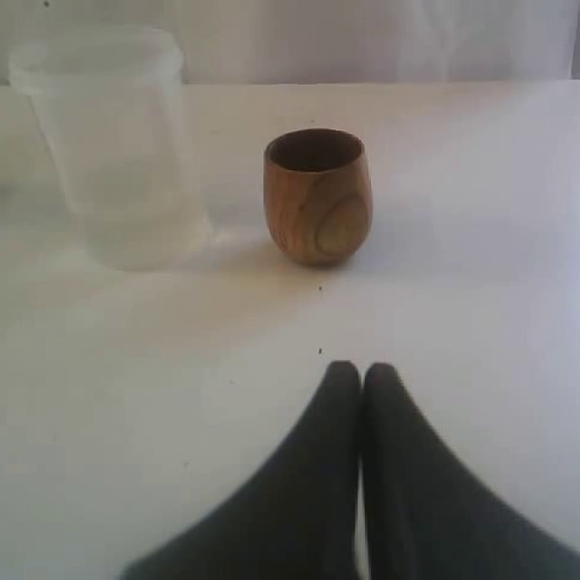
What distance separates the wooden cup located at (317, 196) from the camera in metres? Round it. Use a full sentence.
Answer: Along the camera's viewing axis, the wooden cup located at (317, 196) is 0.41 m out.
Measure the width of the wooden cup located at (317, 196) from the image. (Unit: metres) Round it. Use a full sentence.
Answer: For the wooden cup located at (317, 196), the width is 0.08 m.
